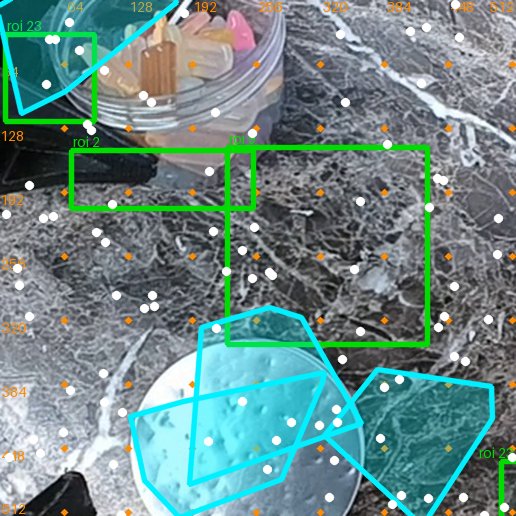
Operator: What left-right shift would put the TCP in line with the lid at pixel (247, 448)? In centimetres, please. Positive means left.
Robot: 1.9
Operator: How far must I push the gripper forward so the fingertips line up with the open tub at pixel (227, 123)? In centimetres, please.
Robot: 11.4
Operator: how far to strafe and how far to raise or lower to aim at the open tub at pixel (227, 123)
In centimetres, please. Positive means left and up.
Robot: 2.6, 5.0
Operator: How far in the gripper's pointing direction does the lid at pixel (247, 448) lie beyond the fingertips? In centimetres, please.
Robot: 6.0
